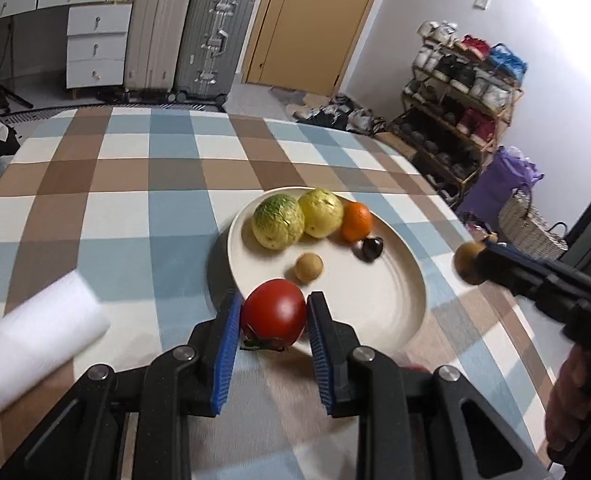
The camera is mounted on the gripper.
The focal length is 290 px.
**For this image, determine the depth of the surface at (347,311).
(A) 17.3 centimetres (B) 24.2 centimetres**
B

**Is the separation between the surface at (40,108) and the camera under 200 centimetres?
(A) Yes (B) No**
A

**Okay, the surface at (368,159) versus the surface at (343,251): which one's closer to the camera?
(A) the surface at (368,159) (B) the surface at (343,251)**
B

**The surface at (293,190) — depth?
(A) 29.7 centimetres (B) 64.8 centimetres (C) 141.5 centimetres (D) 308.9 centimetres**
A

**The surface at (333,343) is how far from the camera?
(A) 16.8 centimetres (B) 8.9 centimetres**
B

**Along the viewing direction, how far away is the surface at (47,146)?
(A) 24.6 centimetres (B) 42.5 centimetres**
A

